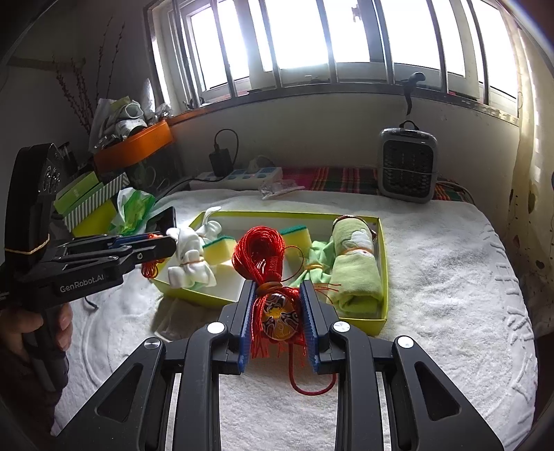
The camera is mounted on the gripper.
1. Relative to the yellow patterned pendant, does the power strip belong to the foreground or the background of the shot?
the background
2. If a horizontal line sweeps down the photo from its top edge, which would it touch first, the yellow patterned pendant or the power strip?
the power strip
